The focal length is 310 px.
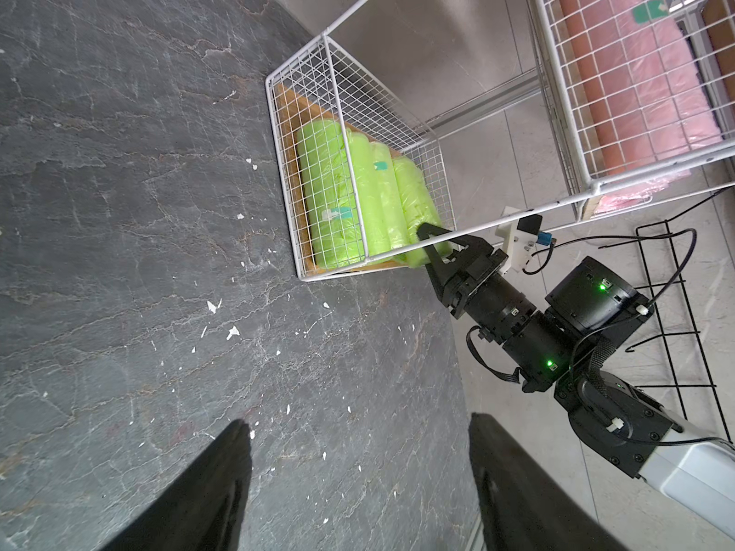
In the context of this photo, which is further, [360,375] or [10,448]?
[360,375]

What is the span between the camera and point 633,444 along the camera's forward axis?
273 millimetres

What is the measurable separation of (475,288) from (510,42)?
0.46 m

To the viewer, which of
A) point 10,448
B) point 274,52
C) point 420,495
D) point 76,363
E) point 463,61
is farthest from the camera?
point 463,61

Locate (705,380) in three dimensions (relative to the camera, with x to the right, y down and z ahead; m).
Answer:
(0.523, 0.152, 0.492)

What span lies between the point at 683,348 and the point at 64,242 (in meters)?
0.76

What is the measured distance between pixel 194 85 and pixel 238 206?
95 millimetres

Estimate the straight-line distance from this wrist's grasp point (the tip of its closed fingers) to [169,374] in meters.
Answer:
0.16

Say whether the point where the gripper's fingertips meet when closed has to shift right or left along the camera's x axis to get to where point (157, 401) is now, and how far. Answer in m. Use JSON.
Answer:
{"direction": "left", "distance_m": 0.125}

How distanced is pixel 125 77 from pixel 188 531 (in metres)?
0.25

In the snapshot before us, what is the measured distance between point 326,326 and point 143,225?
0.18 meters

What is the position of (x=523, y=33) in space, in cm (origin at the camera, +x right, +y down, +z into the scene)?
(26.7, -38.9, 51.8)

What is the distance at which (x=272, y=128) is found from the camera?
0.31 metres

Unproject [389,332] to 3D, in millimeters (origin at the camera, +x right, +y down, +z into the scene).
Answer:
(31, 74, 432)

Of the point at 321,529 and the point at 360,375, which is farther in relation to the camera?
the point at 360,375

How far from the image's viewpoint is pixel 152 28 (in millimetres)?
220

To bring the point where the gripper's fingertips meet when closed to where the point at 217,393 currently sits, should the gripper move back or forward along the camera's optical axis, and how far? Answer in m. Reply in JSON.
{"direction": "forward", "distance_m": 0.119}

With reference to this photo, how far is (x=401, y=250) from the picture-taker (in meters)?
0.24

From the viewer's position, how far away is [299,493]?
259 mm

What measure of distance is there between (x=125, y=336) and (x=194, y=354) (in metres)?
0.04

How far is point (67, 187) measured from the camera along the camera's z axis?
166 mm

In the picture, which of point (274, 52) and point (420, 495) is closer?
point (274, 52)

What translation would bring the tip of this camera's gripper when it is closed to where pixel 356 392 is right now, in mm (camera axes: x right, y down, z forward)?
(-11, 73, 248)

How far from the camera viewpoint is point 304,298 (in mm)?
305

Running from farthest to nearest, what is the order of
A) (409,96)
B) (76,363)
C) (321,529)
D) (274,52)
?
(409,96), (274,52), (321,529), (76,363)

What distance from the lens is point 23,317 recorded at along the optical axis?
0.14 meters

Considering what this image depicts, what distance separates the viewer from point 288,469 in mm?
254
